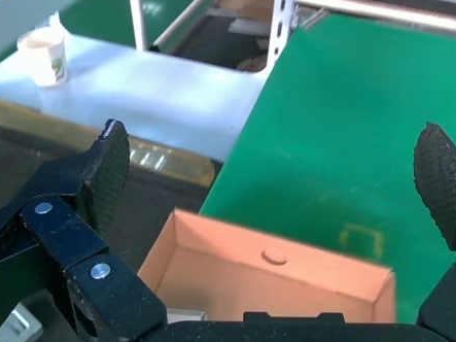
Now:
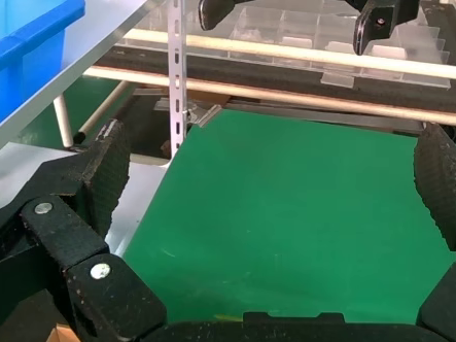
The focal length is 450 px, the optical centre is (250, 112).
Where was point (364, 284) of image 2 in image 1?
out of view
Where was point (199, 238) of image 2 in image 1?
[318, 141]
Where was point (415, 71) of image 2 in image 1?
out of view
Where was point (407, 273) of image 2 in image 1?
out of view
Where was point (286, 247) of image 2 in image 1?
hidden
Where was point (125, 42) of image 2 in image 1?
out of view
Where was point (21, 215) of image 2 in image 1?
on the gripper
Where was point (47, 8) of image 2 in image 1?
out of view
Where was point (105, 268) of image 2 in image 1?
on the gripper
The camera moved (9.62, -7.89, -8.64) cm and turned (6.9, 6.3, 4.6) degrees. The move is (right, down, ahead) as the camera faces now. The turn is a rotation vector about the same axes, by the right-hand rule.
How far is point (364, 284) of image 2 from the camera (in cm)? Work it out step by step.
Match in image 1: out of view, so can't triangulate
Estimated depth ≈ 55.6 cm
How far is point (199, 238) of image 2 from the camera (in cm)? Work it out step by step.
Match in image 1: (318, 141)
Lens distortion: small
Without the rotation = (318, 141) rotated by (-6.9, -6.3, -4.6) degrees = (273, 192)
Shift in x = 273 - 199 = 74 px
Pixels from centre = 273 - 250 = 23 px
Depth = (focal length × move right - pixels from centre × move ahead) / shift = (450 × 9.62 - 23 × (-8.64)) / 74 = (4329 - (-198.72)) / 74 = 4527.72 / 74 = 61.2 cm
